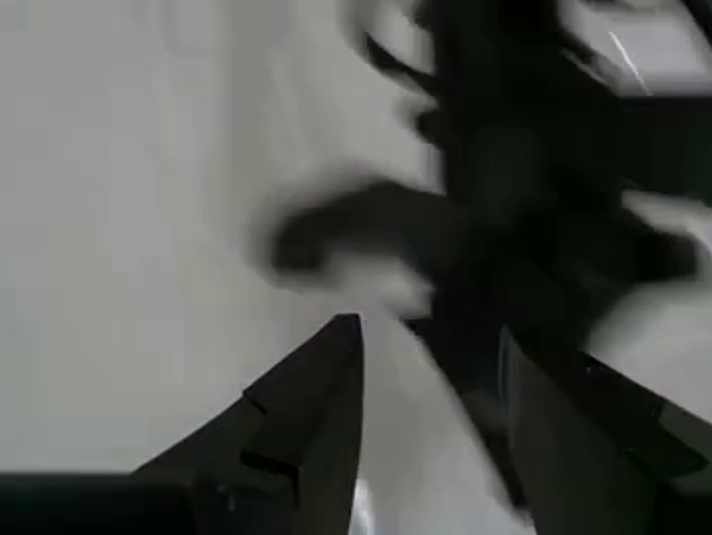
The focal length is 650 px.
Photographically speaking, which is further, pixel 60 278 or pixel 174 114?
pixel 174 114

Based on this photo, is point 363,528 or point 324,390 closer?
point 324,390

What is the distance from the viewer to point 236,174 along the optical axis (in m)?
0.36

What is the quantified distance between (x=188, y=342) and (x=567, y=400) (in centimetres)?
25.0

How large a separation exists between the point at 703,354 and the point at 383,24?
304mm

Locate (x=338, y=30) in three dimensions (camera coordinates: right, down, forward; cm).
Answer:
(-1.2, -16.5, 44.3)

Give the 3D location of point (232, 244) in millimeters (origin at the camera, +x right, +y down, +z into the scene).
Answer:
(-64, -12, 340)

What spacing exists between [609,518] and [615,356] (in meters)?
0.32

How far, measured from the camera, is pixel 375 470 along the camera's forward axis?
0.966 ft

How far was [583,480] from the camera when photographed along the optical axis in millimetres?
75

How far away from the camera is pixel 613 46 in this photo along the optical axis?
0.52m

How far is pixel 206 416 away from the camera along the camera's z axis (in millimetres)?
289

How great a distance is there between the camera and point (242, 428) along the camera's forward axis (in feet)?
0.23

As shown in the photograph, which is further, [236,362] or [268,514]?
[236,362]

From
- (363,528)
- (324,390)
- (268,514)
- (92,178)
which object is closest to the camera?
(268,514)

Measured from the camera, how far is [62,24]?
0.39 metres

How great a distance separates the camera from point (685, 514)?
2.15 inches

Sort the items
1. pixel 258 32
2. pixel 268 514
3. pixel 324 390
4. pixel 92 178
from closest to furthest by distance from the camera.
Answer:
pixel 268 514 < pixel 324 390 < pixel 92 178 < pixel 258 32

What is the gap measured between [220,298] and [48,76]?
0.17 metres

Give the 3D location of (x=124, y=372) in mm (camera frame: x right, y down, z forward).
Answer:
(-101, 46, 290)

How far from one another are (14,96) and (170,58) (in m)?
0.09

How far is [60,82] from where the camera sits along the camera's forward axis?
366 mm

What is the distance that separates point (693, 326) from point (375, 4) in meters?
0.31
